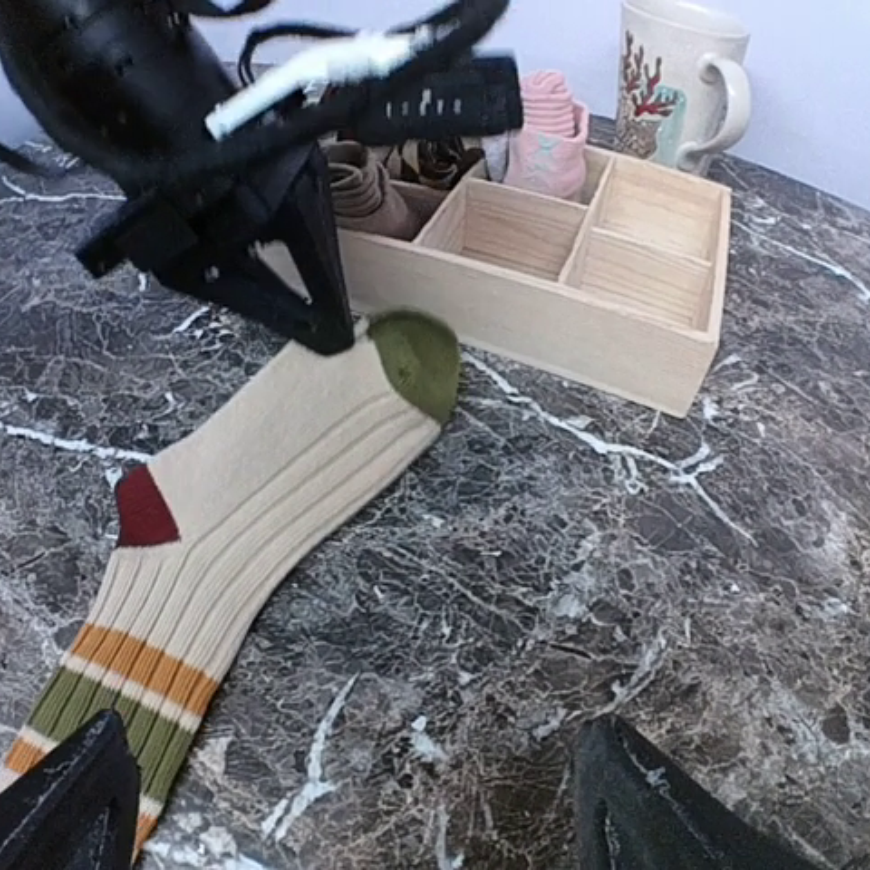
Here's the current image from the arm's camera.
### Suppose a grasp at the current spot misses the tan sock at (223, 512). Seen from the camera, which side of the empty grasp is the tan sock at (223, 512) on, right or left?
left

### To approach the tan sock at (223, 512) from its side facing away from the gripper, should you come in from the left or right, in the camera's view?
left

